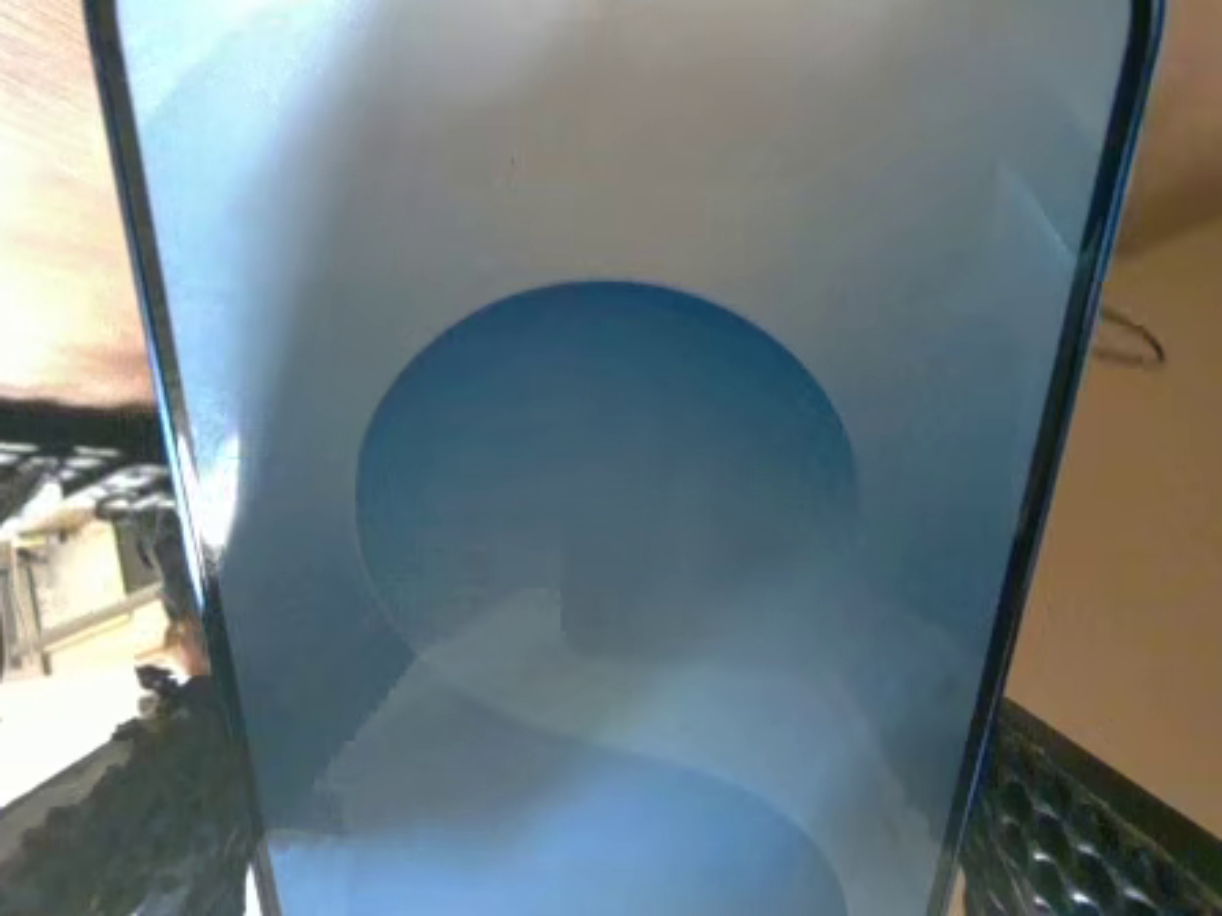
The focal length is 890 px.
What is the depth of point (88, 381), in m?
0.431
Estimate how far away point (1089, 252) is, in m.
0.067
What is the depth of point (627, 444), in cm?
7.4
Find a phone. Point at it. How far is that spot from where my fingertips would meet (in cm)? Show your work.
Where the fingertips would meet: at (610, 739), depth ≈ 9.5 cm
Phone: at (621, 209), depth ≈ 6.6 cm
Ahead = object depth - fingertip depth = 6.6 - 9.5 = -2.9 cm
Right of the fingertips ≈ 0.1 cm
Down from the fingertips ≈ -5.0 cm
Straight-line distance = √(ahead² + right² + down²) = √((-2.9)² + 0.1² + (-5.0)²) = 5.8 cm
